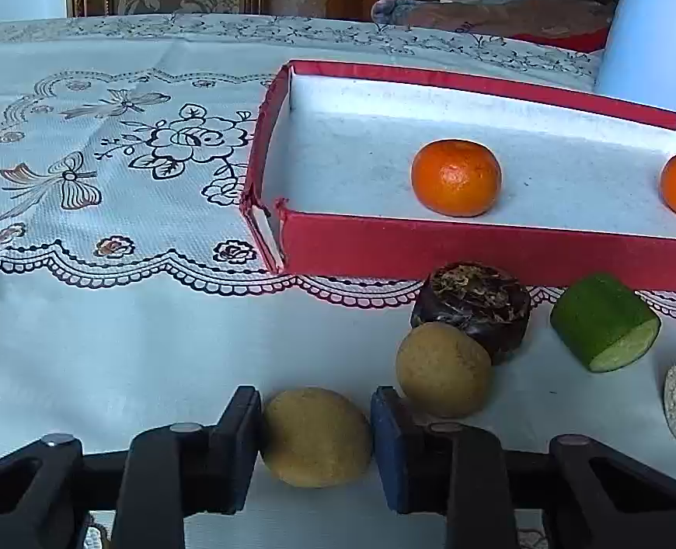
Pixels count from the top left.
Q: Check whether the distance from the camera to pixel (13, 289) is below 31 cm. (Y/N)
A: Y.
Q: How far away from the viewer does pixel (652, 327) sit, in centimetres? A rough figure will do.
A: 19 cm.
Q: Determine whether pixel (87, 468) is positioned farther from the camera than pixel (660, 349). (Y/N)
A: N.
